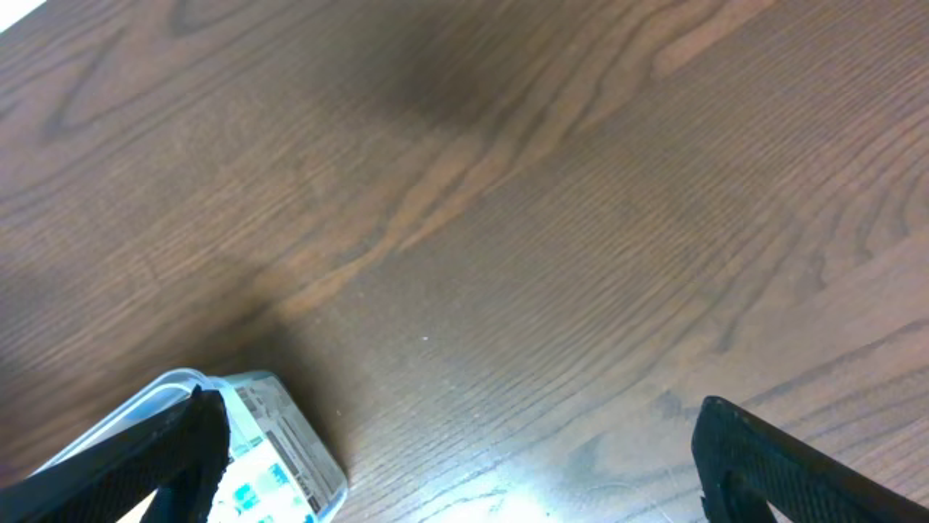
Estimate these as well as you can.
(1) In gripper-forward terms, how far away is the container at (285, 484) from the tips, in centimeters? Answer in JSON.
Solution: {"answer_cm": 12.3}
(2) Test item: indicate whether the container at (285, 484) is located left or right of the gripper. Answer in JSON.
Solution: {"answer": "left"}
